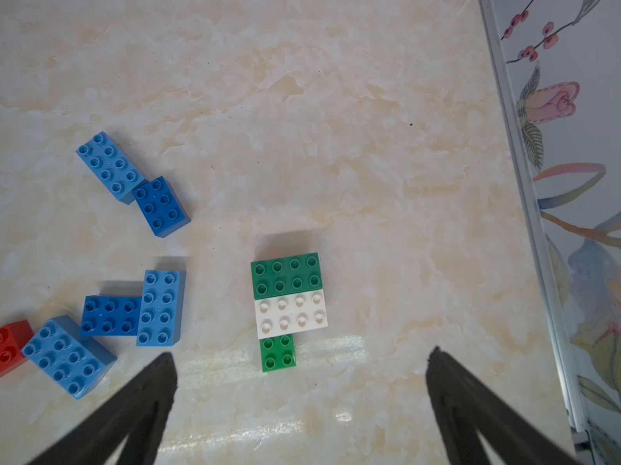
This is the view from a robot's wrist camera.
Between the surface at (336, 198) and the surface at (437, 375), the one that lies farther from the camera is the surface at (336, 198).
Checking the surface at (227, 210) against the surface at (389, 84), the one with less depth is the surface at (227, 210).
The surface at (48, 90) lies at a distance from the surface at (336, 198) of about 336 millimeters.
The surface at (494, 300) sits 316 millimeters from the camera.
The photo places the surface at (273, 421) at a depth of 262 millimeters.
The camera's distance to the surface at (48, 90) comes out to 274 millimeters.
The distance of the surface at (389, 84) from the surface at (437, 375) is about 340 millimeters.
